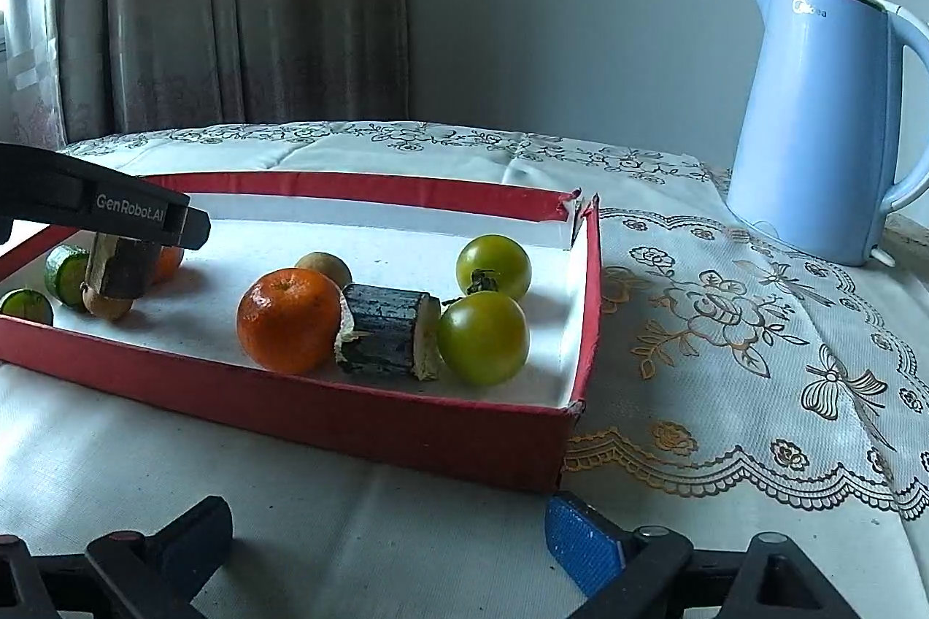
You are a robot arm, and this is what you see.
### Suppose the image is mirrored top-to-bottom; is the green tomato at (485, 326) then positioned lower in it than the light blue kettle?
no

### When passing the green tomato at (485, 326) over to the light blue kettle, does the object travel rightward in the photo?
yes

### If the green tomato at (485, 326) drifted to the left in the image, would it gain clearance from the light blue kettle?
yes

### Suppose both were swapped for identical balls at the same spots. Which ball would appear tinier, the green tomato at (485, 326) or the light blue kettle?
the light blue kettle

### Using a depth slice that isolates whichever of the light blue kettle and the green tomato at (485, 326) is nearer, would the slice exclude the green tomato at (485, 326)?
no

